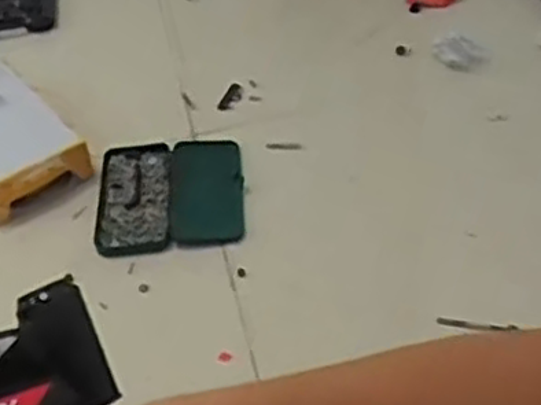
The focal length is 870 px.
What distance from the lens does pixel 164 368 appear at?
1.260m

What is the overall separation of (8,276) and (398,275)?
0.623m

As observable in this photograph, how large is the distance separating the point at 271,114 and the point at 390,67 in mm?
261

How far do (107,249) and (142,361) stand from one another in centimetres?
22.4

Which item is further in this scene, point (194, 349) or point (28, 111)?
point (28, 111)

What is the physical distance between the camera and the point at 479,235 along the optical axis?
55.95 inches

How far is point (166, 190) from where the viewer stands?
149.1 cm

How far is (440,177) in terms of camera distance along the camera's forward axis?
1532mm

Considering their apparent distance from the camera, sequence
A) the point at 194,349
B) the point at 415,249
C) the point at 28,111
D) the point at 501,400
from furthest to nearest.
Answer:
the point at 28,111 → the point at 415,249 → the point at 194,349 → the point at 501,400

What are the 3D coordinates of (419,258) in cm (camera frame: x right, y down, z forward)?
(24.5, 9.3, 143.0)

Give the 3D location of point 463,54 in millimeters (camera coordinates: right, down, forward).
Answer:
(381, -293, 1706)

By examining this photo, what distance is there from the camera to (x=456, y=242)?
1.418 m

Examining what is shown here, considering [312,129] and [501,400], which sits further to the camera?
[312,129]

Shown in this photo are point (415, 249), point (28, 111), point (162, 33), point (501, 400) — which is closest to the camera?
point (501, 400)

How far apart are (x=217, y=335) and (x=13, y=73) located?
685 millimetres

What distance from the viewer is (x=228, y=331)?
1.303 metres

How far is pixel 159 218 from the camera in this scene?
145.1 cm

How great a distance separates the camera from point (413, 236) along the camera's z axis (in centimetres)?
145.8

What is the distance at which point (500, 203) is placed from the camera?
1451mm

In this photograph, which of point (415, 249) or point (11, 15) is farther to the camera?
point (11, 15)

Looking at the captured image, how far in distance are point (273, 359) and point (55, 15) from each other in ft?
3.214

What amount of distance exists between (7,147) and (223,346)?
622 mm

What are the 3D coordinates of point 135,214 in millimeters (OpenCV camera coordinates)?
(-225, 20, 1470)
